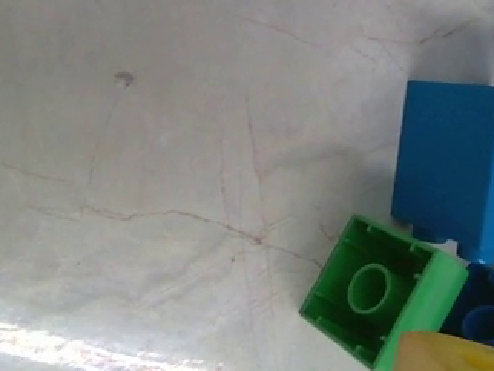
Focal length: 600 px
<question>in this photo, which way does the blue cube near (490,166) have to slide to end up at the green brick near (384,284): right or left?
(A) right (B) left</question>
<answer>B</answer>
<question>can you tell me if the blue cube near (490,166) is down or up from the green brick near (384,284) in the picture?
(A) up (B) down</question>
<answer>A</answer>
